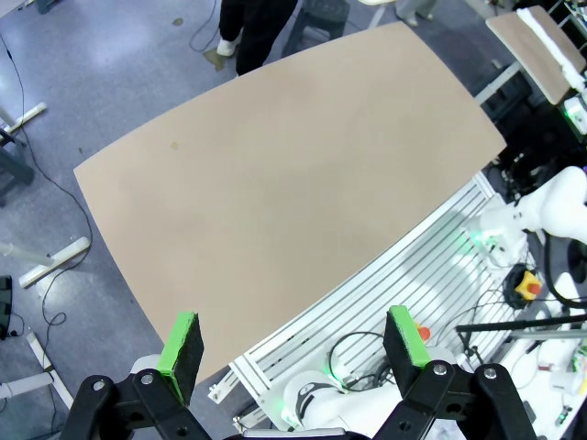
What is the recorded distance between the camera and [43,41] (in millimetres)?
1747

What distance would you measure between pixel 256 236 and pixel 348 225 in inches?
8.67

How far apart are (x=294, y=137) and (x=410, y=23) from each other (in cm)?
232.6

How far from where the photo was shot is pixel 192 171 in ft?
2.492

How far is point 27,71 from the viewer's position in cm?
166.8

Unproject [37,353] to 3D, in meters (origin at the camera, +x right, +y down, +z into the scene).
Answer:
(-1.319, 0.656, 1.266)

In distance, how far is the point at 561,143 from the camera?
1.479 metres

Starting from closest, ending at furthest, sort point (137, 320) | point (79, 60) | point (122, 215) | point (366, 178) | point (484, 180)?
point (122, 215)
point (366, 178)
point (484, 180)
point (137, 320)
point (79, 60)

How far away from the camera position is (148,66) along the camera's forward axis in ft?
5.961

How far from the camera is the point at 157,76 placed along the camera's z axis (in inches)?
71.16

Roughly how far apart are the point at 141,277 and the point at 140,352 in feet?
3.270

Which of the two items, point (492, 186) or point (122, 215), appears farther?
point (492, 186)

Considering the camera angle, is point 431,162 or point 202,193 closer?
point 202,193

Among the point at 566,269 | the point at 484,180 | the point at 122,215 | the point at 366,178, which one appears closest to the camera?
the point at 122,215

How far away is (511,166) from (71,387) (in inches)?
115.81

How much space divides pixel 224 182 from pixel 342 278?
0.353 m

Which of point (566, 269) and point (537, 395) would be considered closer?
point (537, 395)

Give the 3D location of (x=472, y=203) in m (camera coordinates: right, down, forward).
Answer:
(0.627, -0.078, 1.043)

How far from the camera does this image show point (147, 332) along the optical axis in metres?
1.471

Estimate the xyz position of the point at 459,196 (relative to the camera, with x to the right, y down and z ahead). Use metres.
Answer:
(0.572, -0.102, 1.039)

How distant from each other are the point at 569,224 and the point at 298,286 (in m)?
0.692

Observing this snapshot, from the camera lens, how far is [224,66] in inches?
74.59

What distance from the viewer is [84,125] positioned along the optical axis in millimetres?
1655
